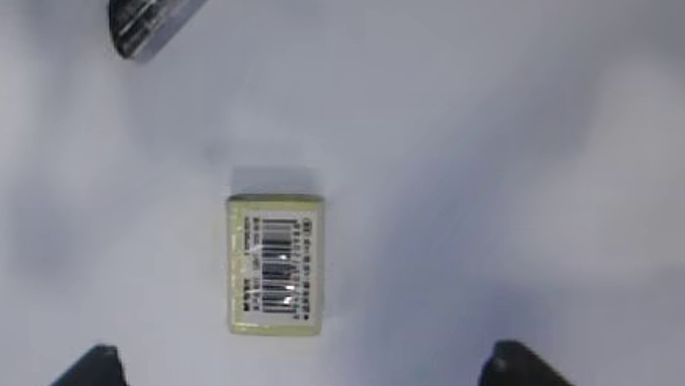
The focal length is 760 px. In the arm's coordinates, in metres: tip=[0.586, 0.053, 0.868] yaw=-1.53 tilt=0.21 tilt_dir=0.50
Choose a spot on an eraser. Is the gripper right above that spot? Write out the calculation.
Eraser: pixel (275, 263)
Where the gripper would land: (318, 259)
Error right in the picture ≈ -0.010 m
Error up in the picture ≈ -0.001 m
Picture right, in the arm's axes = (cos(yaw), sin(yaw)) = (cos(-1.53), sin(-1.53)) = (0.041, -0.999)
Picture up, in the arm's axes = (-sin(yaw), cos(yaw)) = (0.999, 0.041)
Move = error right * picture right + error up * picture up = -0.010 * (0.041, -0.999) + (-0.001) * (0.999, 0.041) = (-0.001, 0.010) m
Target = tip + move = (0.586, 0.053) + (-0.001, 0.010) = (0.585, 0.063) m
Distance to move = sqrt((-0.001)^2 + 0.010^2) = 0.010 m
Lined up (within 0.02 m)? 0.010 < 0.02, so yes
